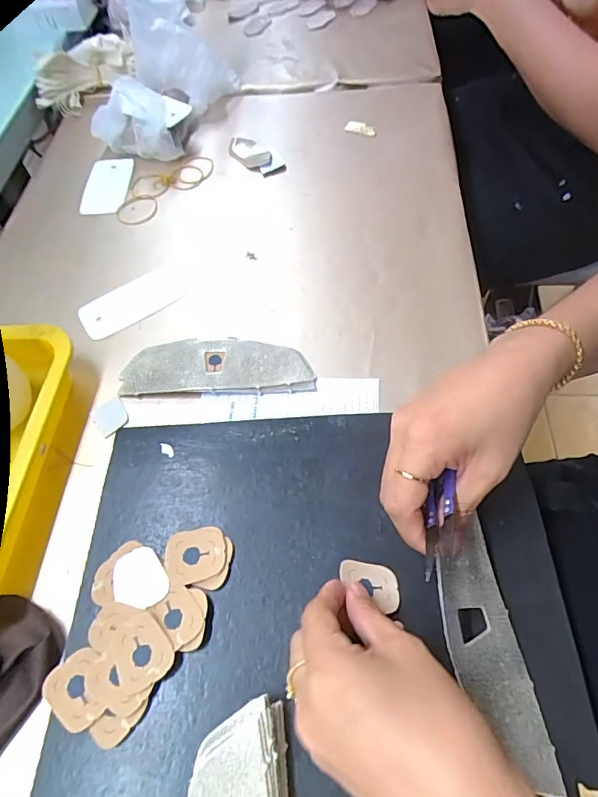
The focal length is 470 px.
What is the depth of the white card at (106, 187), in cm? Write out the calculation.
Endpoints: (114, 158), (99, 215)
Real size ≈ 7.2 cm
Apparent size = √((114 - 99)² + (215 - 158)²) = 59 px
Depth = focal length · real size / apparent size = 470 · 7.2 / 59 = 57.4 cm
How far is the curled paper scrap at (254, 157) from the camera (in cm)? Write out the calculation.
Endpoints: (230, 140), (285, 170)
Real size ≈ 7.7 cm
Apparent size = √((285 - 230)² + (170 - 140)²) = 63 px
Depth = focal length · real size / apparent size = 470 · 7.7 / 63 = 57.4 cm
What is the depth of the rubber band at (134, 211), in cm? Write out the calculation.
Endpoints: (116, 215), (158, 208)
Real size ≈ 4.9 cm
Apparent size = √((158 - 116)² + (215 - 208)²) = 43 px
Depth = focal length · real size / apparent size = 470 · 4.9 / 43 = 53.6 cm
